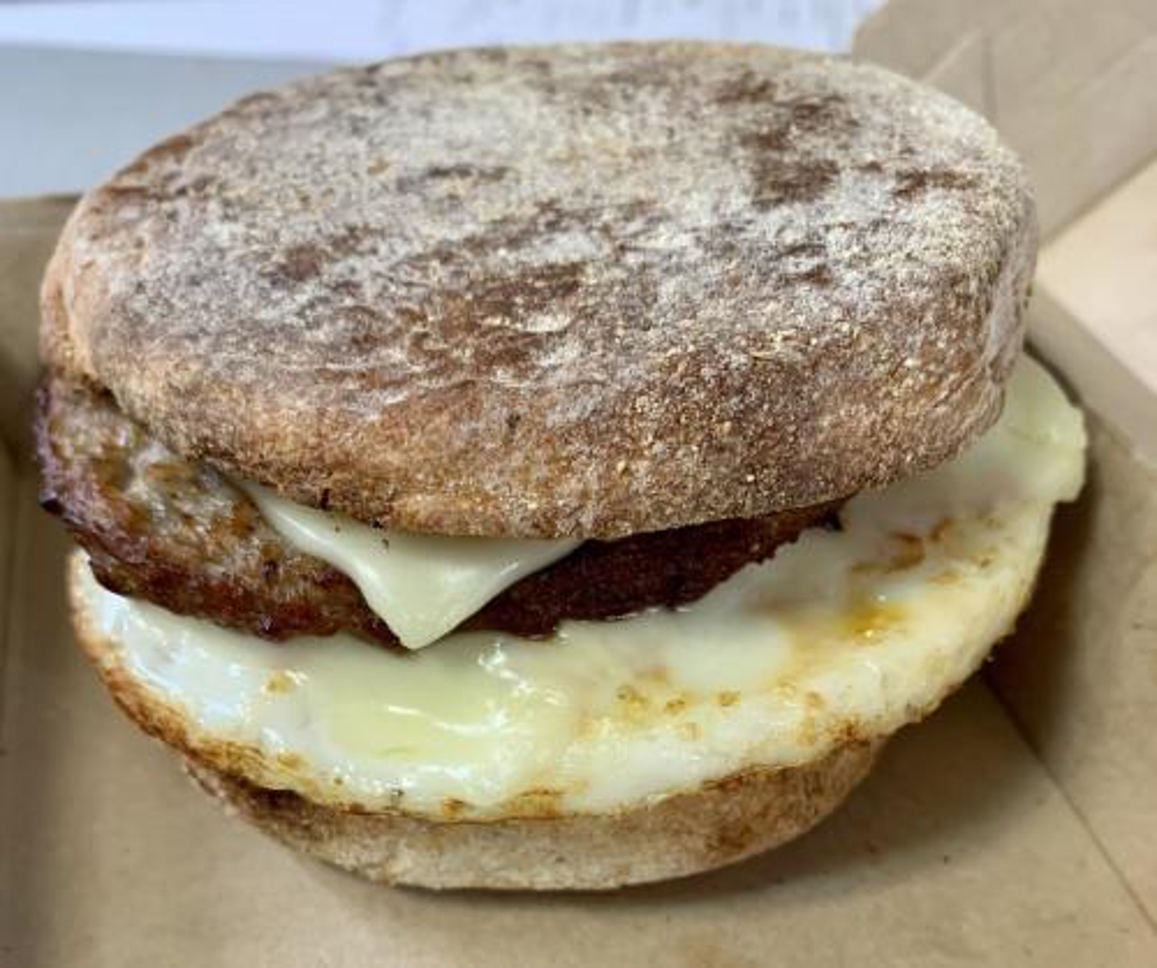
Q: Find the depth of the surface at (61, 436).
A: Roughly 23.6 cm
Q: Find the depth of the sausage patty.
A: Roughly 22.0 cm
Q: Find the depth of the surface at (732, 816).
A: Roughly 23.2 cm
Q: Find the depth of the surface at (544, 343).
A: Roughly 20.8 cm
